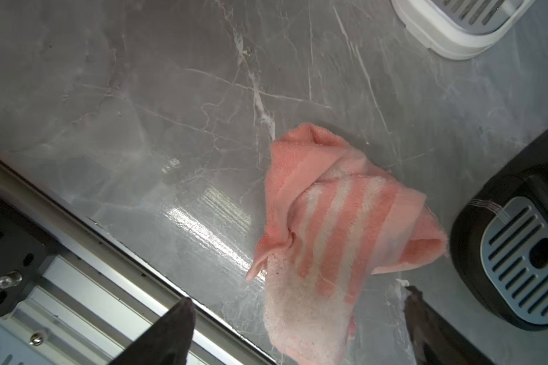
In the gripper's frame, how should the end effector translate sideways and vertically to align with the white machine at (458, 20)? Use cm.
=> 14 cm right and 12 cm up
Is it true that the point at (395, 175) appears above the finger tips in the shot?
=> yes
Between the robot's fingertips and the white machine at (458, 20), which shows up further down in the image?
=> the robot's fingertips
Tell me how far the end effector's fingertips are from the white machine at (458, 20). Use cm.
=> 25 cm
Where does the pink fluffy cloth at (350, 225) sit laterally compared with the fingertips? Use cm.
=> 3 cm right
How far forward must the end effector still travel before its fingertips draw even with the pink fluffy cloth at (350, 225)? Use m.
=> 0.06 m
